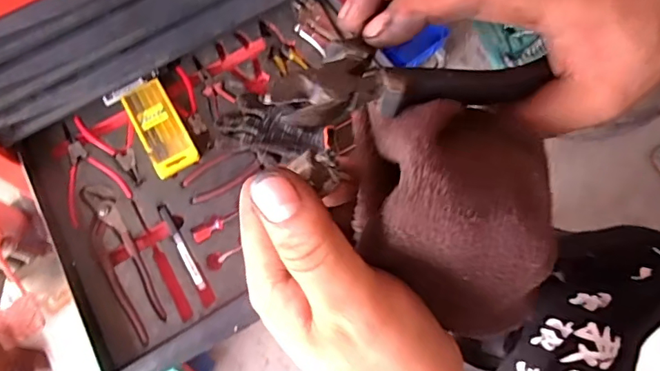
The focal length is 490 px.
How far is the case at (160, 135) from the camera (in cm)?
77.0
